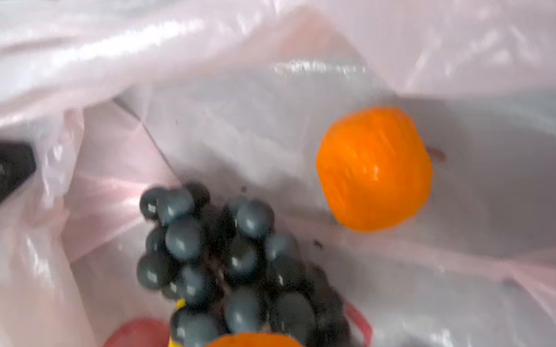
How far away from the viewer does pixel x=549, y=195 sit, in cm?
I'd say 21.7 centimeters.
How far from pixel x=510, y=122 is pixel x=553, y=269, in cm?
I'd say 7.1 centimeters.
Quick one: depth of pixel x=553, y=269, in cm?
21.2 centimeters or so.
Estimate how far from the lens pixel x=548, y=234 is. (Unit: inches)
Looks like 8.5 inches.
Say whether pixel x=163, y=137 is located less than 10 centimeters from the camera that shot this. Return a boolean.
false
